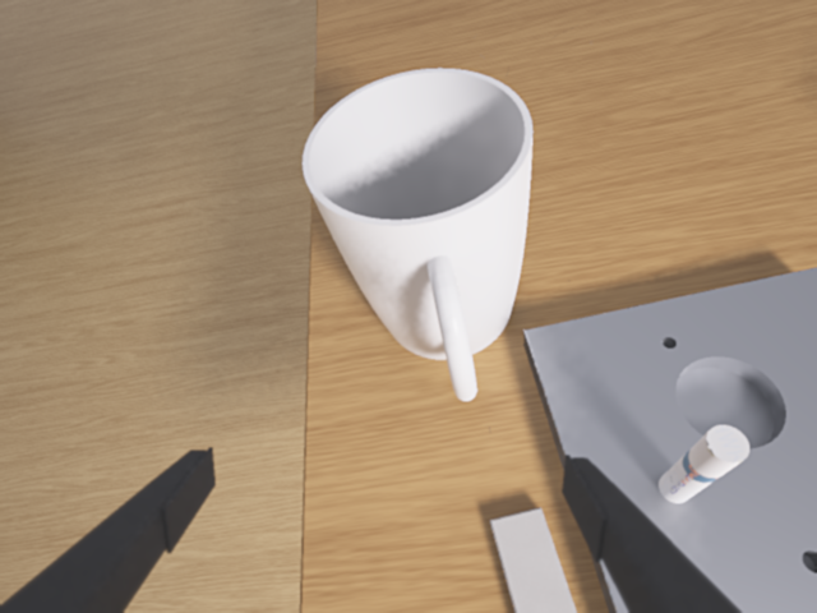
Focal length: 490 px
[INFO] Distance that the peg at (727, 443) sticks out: 0.063 meters
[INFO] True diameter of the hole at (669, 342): 0.007 meters
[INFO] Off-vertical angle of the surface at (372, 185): 2 deg
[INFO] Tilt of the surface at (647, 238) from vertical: 90 deg
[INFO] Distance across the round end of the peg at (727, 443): 0.012 meters
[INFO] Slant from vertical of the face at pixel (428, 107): 1 deg
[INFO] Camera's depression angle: 56 deg
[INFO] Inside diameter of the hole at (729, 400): 0.045 meters
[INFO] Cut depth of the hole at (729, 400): 0.012 meters
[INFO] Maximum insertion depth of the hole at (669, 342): 0.009 meters
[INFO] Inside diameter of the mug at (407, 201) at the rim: 0.089 meters
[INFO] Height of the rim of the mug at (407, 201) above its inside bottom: 0.123 meters
